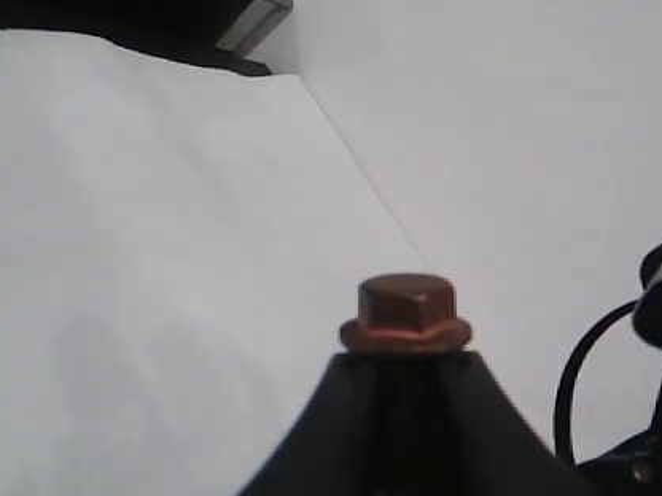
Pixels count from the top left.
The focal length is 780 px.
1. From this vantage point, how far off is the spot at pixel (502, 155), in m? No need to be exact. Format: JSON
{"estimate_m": 0.74}
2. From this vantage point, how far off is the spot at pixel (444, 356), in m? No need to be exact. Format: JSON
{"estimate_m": 0.11}
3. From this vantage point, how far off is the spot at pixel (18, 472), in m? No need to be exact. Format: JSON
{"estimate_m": 0.34}
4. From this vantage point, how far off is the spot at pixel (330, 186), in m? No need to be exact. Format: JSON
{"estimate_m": 0.73}
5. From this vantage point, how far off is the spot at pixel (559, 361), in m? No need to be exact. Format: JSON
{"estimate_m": 0.74}
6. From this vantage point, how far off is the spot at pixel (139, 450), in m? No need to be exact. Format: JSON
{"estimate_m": 0.39}
